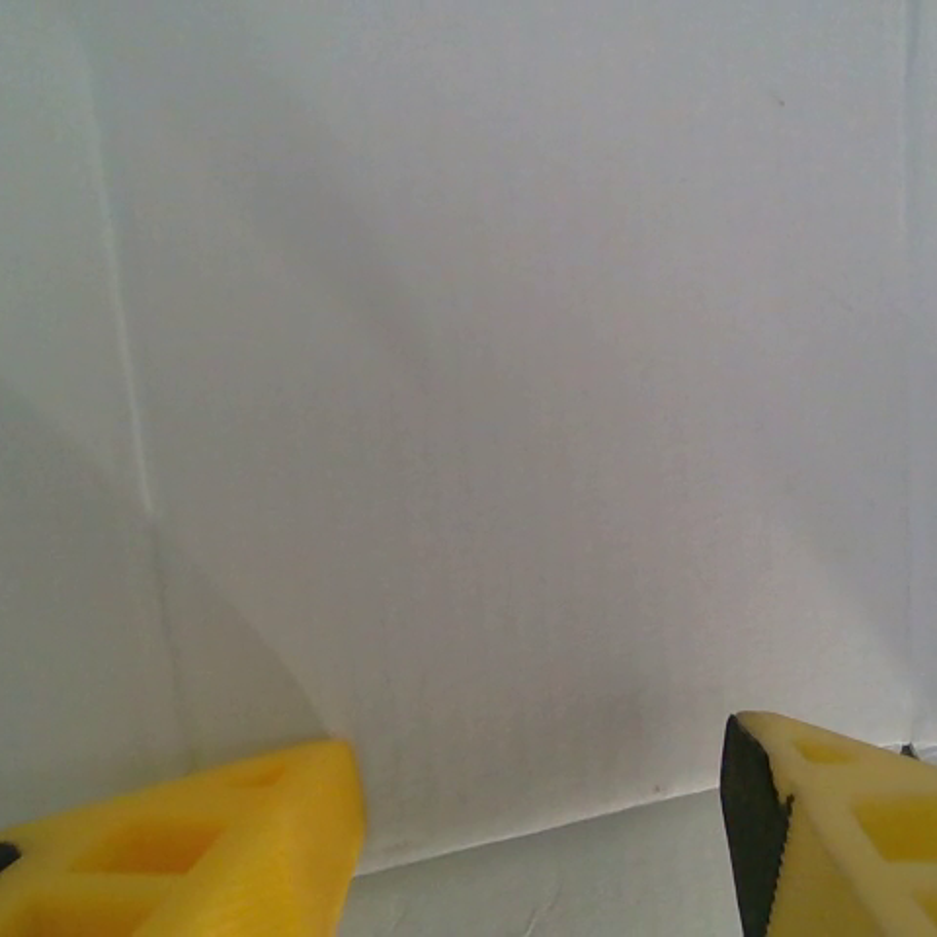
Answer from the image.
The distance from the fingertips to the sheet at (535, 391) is 4.5 cm.
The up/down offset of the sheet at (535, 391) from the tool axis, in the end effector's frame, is 3.9 cm up.
